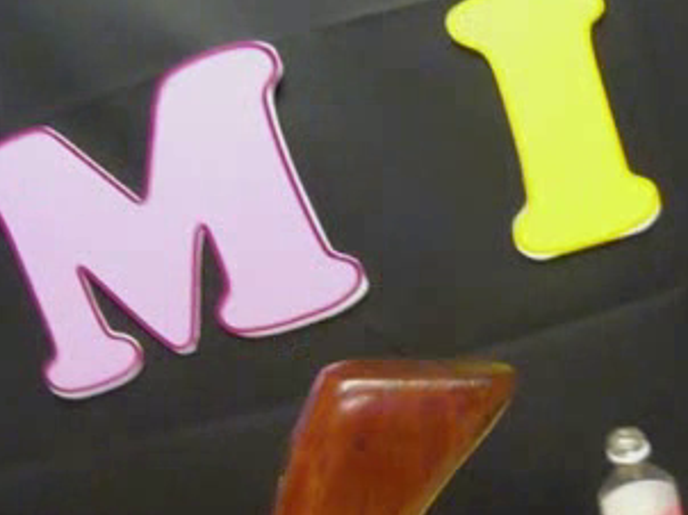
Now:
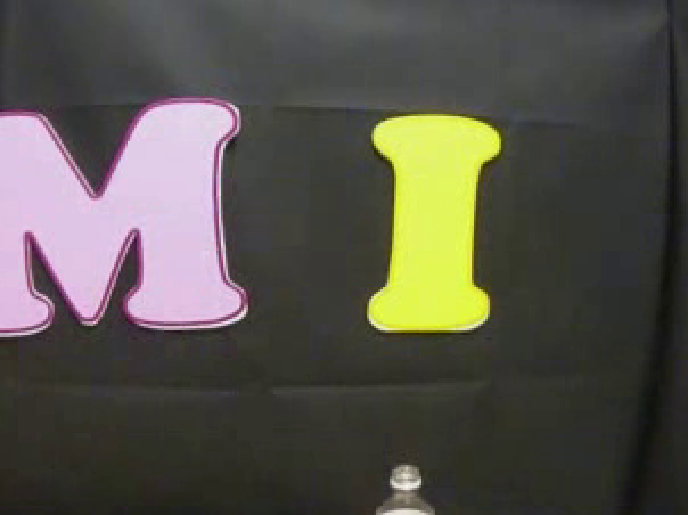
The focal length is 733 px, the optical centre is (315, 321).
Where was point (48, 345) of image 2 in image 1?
[149, 388]
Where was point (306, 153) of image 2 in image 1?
[373, 74]
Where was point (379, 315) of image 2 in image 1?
[529, 241]
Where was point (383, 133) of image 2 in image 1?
[458, 21]
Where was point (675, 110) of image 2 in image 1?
out of view
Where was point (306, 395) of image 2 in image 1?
[469, 362]
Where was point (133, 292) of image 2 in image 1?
[224, 299]
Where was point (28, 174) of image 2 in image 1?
[57, 199]
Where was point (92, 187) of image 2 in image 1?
[134, 191]
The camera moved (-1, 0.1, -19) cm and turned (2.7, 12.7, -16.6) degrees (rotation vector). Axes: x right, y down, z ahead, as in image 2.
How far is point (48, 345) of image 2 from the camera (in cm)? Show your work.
In image 1: (149, 388)
Lens distortion: too large to triangulate
Depth: about 87.0 cm
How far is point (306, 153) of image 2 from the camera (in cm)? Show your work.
In image 1: (373, 74)
Lens distortion: too large to triangulate
Depth: about 87.1 cm
